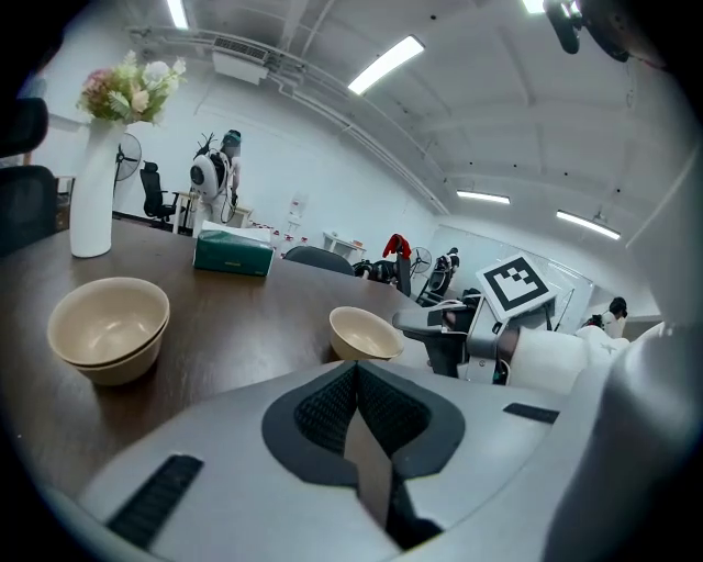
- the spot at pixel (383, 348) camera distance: 0.8ft
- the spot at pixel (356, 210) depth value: 11.1ft
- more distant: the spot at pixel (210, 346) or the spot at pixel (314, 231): the spot at pixel (314, 231)
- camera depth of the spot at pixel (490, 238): 11.4ft
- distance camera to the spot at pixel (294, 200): 9.0ft
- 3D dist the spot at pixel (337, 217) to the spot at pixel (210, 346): 11.1ft
